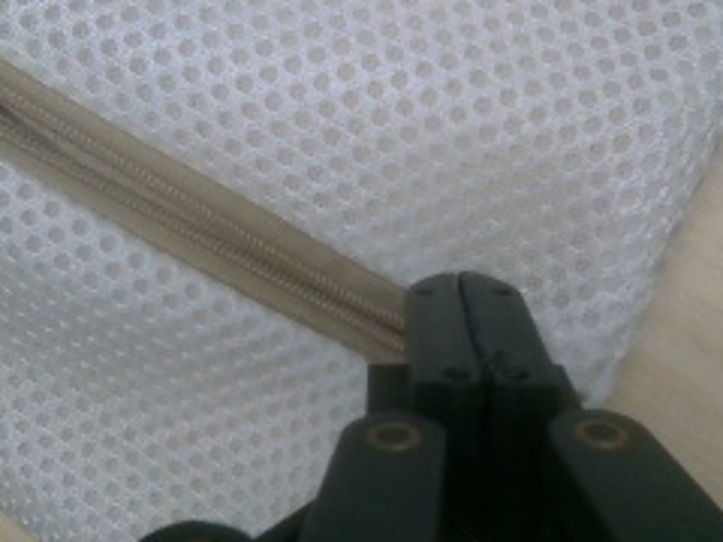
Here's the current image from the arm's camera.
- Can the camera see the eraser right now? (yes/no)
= no
- At which pixel can you see the zipper, and how far away, in m?
= 134,197, 0.129 m
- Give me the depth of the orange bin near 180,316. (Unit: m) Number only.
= no orange bin in view
